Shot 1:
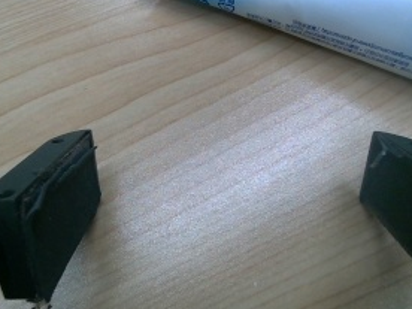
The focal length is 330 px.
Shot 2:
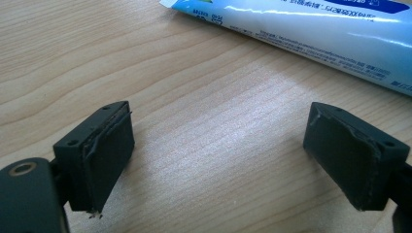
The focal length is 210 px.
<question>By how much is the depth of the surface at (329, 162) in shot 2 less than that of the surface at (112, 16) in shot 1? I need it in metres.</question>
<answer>0.056</answer>
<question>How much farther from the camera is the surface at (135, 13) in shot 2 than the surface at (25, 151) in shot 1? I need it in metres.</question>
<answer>0.029</answer>
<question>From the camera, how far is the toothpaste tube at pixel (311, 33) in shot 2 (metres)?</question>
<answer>0.107</answer>
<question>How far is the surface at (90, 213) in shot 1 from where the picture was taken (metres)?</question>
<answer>0.093</answer>
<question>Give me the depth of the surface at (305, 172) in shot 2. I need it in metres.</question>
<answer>0.100</answer>
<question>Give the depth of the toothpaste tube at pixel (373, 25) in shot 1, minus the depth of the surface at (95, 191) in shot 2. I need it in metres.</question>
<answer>0.041</answer>
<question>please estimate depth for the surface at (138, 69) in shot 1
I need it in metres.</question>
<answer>0.124</answer>
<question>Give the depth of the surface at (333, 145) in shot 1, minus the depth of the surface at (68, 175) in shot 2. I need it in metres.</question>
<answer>0.050</answer>
